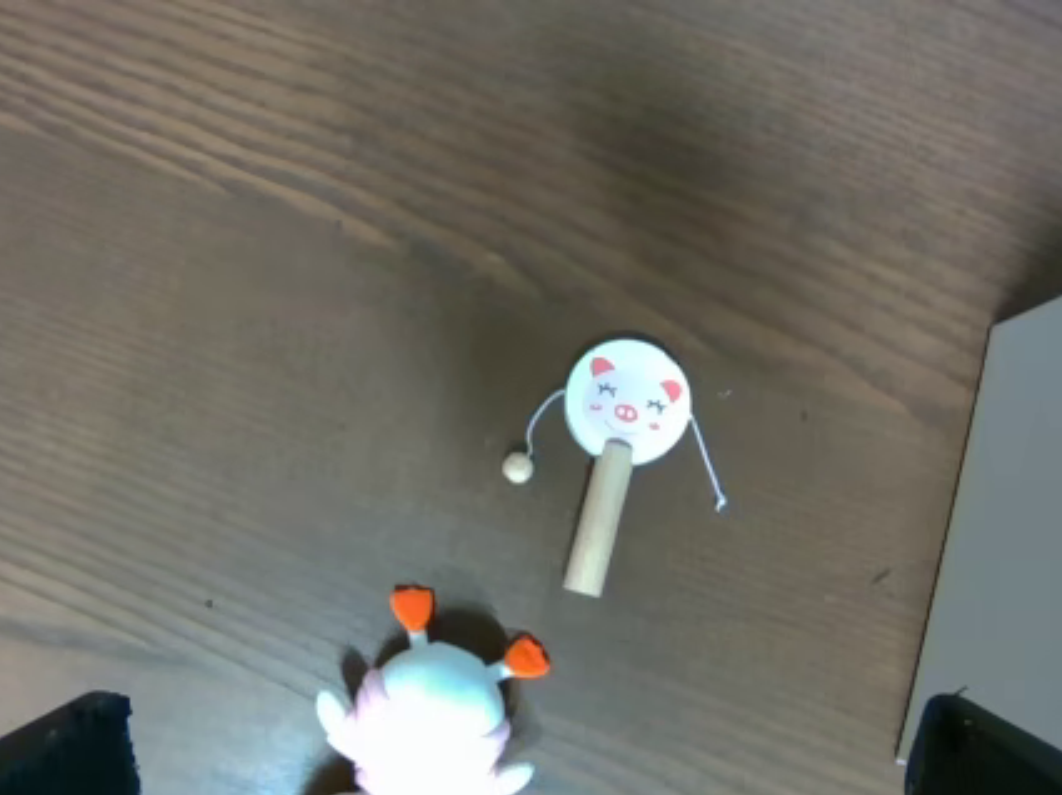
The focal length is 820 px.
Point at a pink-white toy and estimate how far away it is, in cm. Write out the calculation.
Pixel: (423, 726)
Endpoints: (327, 733), (516, 792)
Span in pixels = √((516 - 327)² + (792 - 733)²) = 198 px
Physical span ≈ 6.9 cm
Distance from the camera = focal length · physical span / span in pixels = 820 · 6.9 / 198 = 28.6 cm
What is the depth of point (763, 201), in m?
0.347
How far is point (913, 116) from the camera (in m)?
0.356
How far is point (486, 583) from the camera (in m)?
0.320
